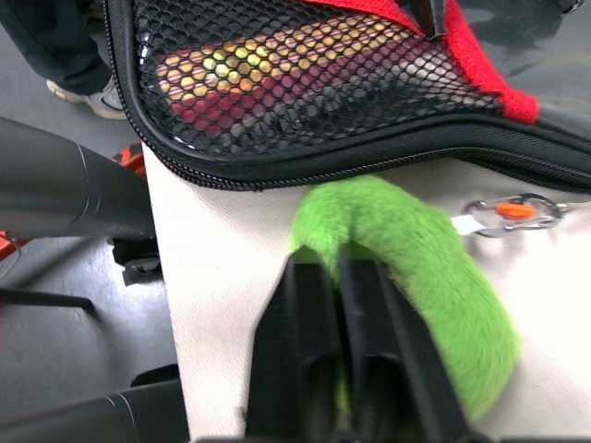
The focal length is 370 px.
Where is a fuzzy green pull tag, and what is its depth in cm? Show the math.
Location: (426, 258)
Edge pixels: (318, 186), (512, 367)
Span in pixels = sqrt((512 - 318)^2 + (367 - 186)^2) = 265 px
Actual span ≈ 7.1 cm
Depth = focal length * actual span / span in pixels = 370 * 7.1 / 265 = 9.9 cm
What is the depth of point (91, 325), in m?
0.804
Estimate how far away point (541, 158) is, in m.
0.112
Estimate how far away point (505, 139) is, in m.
0.110
